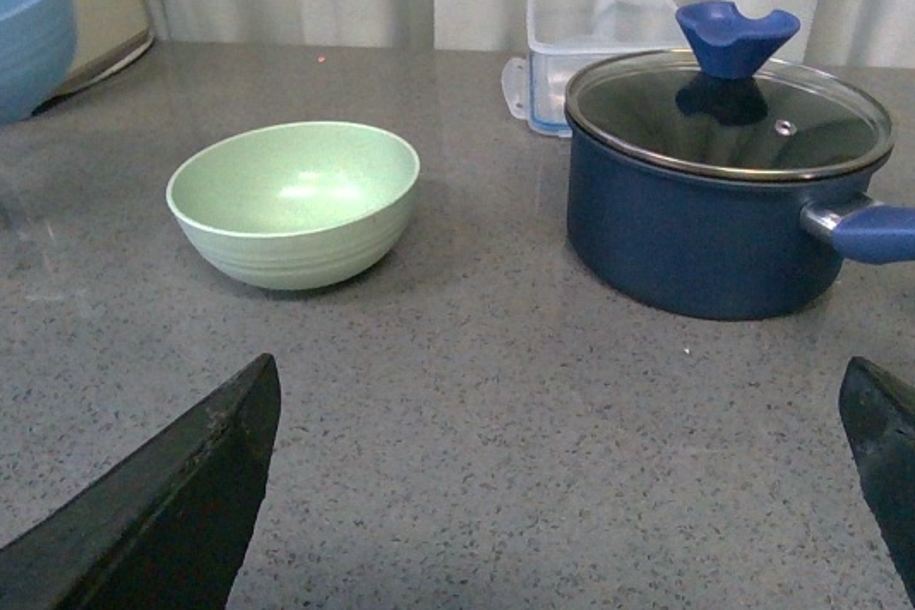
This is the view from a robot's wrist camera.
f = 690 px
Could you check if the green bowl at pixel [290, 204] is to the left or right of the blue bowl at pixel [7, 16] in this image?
right
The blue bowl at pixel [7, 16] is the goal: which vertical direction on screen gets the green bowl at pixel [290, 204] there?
up
